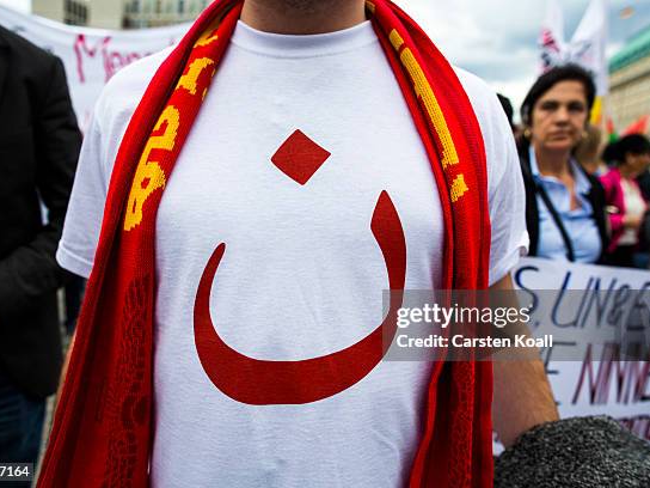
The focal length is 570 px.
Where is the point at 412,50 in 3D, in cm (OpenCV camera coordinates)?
(16, -35, 105)

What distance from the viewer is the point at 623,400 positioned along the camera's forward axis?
2.81 m

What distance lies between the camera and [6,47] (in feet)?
5.55

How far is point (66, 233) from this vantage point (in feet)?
3.90

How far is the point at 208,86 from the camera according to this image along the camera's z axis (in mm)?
1017

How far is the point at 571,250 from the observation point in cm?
268

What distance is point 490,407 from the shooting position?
3.46 feet

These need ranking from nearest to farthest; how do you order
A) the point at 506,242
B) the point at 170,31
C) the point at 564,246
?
the point at 506,242, the point at 564,246, the point at 170,31

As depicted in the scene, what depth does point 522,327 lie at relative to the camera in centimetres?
122

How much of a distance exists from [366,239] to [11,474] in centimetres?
145

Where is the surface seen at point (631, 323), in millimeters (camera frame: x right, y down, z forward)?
(1472, 382, 2756)

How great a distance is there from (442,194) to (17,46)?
4.80 ft

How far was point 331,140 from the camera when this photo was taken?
96cm

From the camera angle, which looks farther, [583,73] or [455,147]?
[583,73]

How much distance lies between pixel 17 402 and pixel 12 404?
0.6 inches

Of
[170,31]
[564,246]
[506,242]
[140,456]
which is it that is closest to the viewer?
[140,456]

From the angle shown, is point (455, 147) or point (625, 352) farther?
point (625, 352)

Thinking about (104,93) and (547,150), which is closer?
(104,93)

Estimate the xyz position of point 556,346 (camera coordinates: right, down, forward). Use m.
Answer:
(1.07, 0.47, 2.66)

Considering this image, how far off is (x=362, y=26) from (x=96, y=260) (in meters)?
0.64

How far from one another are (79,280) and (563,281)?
3072 millimetres

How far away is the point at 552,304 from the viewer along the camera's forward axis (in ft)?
8.50

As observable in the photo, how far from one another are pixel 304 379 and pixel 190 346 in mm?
195
